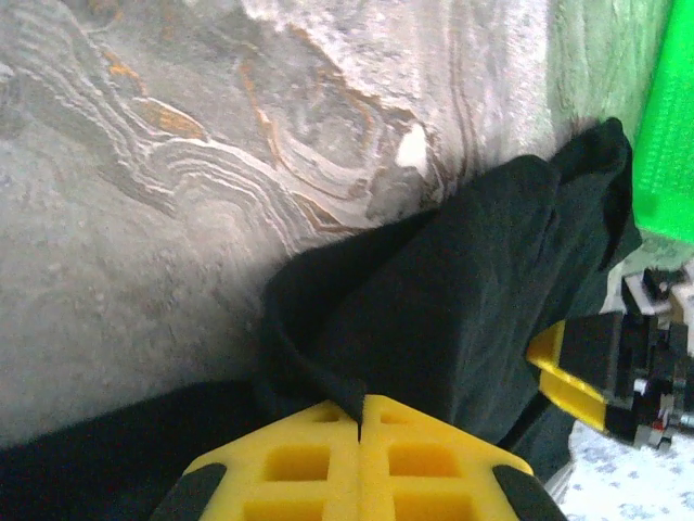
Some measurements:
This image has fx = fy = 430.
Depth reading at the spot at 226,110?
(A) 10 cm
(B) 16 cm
A
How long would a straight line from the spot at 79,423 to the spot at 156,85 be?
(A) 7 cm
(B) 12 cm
A
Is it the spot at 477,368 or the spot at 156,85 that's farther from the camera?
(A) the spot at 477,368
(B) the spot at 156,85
A
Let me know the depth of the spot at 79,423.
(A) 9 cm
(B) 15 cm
A
